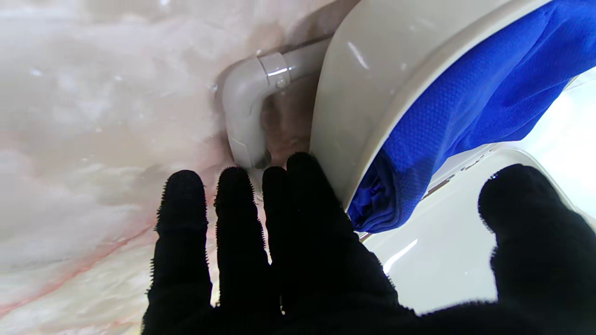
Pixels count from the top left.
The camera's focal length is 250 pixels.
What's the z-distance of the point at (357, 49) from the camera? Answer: About 0.088 m from the camera.
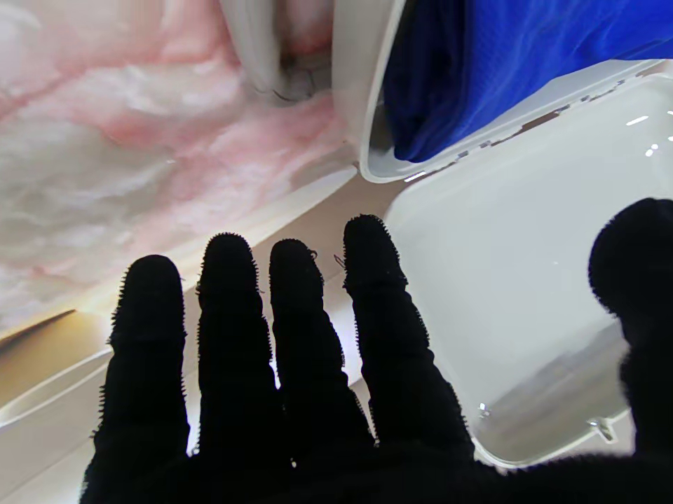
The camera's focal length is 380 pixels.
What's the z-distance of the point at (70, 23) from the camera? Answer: About 0.132 m from the camera.
